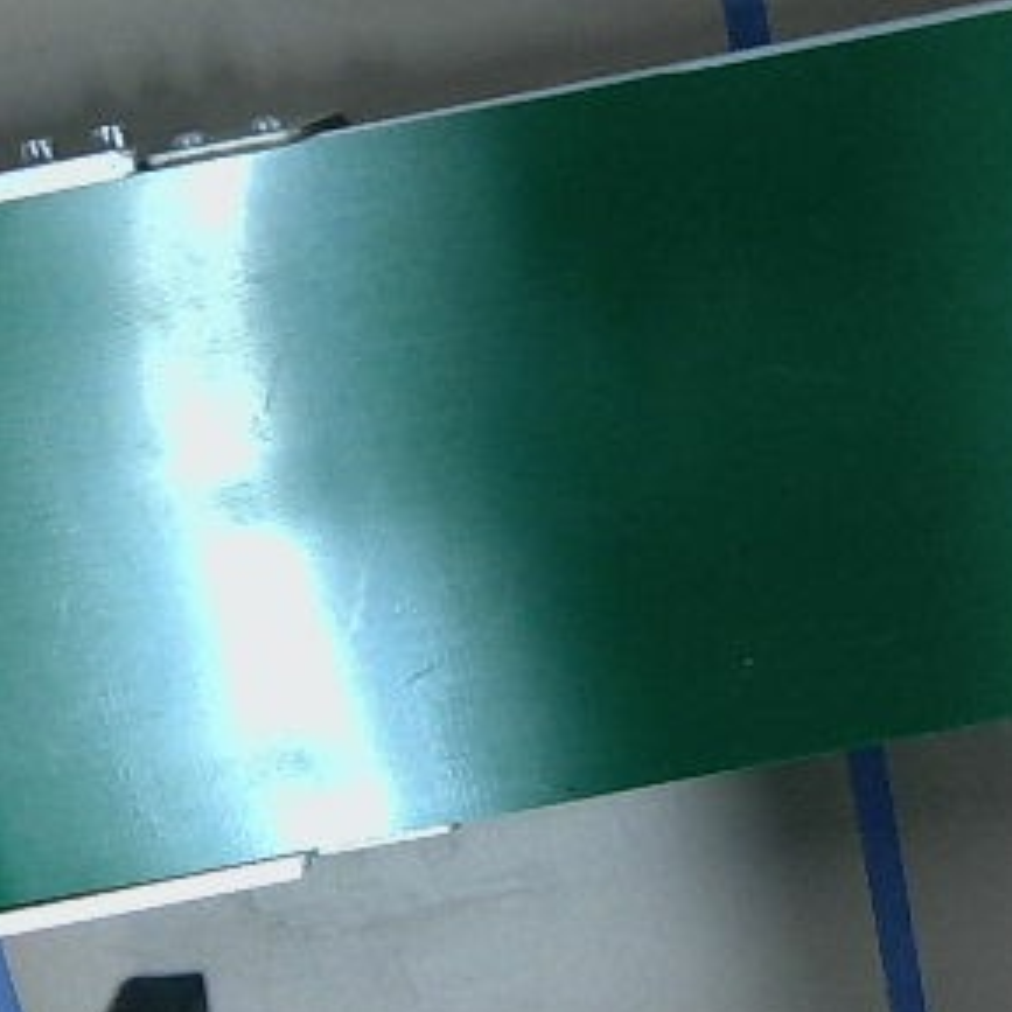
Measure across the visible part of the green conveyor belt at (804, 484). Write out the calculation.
Actual size ≈ 14.7 cm
Opposite edges: (723, 61), (853, 739)
Size in the image = √((853 − 723)² + (739 − 61)²) = 690 px
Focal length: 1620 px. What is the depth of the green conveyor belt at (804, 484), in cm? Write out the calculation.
Depth = focal length × actual size ÷ size in the image = 1620 × 14.7 ÷ 690 = 34.5 cm
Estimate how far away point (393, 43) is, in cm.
39.0
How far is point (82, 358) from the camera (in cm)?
33.5
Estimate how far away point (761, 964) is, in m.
0.442
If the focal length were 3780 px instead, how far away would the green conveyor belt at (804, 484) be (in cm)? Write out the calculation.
Depth = focal length × actual size ÷ size in the image = 3780 × 14.7 ÷ 690 = 80.5 cm
